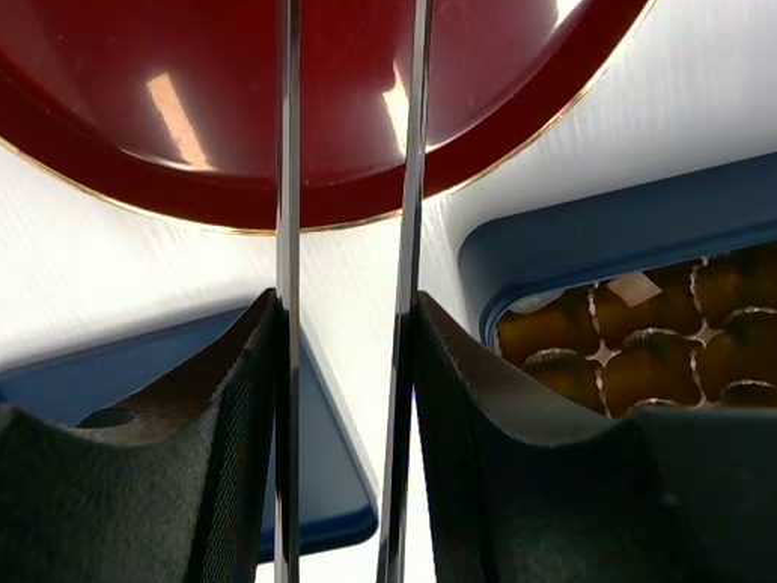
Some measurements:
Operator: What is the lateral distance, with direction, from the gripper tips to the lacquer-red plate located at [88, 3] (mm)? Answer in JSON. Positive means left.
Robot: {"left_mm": 100}
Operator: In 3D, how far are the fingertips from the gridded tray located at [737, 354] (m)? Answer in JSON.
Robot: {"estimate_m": 0.235}
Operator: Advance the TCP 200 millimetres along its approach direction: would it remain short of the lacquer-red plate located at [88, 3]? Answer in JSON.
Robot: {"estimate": false}
